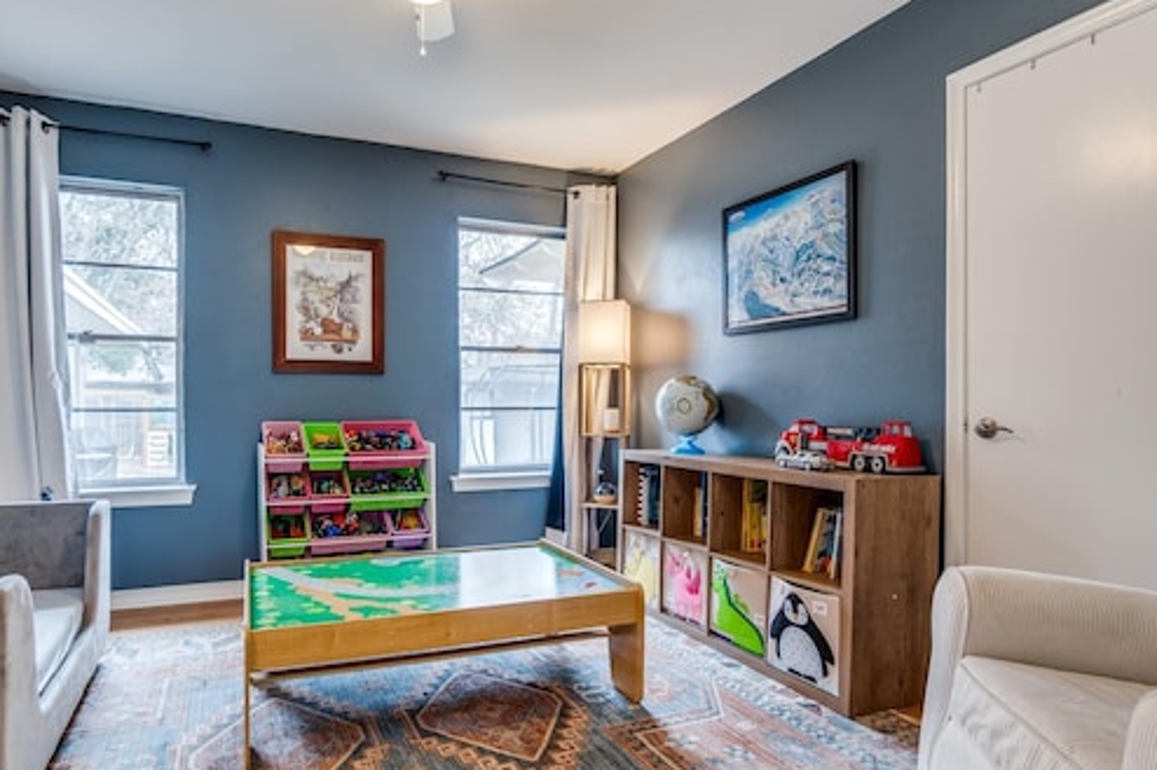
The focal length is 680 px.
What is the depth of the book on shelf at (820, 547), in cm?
259.4
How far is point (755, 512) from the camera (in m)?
2.955
